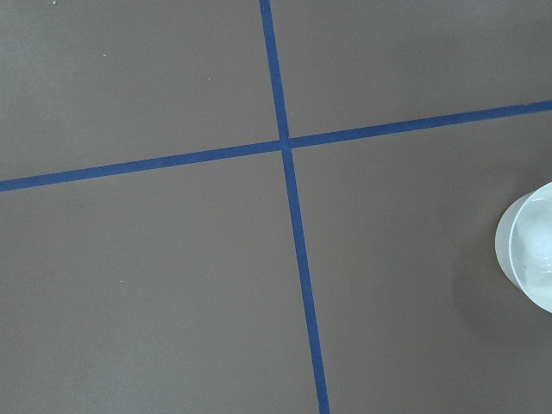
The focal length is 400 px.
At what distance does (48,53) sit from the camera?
1.256 ft

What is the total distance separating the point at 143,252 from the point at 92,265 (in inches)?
2.00

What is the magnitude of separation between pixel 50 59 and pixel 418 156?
36.3 cm

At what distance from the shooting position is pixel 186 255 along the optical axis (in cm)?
38.4

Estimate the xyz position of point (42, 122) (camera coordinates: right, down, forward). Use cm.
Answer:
(-22.4, -8.4, 38.4)

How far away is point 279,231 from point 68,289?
0.210m

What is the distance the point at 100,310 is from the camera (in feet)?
1.266

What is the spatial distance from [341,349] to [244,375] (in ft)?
0.318

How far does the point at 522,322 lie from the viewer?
383 mm

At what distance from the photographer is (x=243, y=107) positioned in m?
0.381

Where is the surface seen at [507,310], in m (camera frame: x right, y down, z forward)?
(0.221, 0.096, 0.382)

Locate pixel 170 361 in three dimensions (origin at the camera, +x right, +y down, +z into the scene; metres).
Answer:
(-0.102, 0.147, 0.386)

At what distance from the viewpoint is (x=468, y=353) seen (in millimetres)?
384

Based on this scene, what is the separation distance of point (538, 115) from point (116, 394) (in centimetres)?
48.5

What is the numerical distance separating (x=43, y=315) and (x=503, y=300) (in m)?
0.442

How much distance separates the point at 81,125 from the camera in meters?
0.383

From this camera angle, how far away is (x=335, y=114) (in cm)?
38.0

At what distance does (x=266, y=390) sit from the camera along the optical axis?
38.6 centimetres
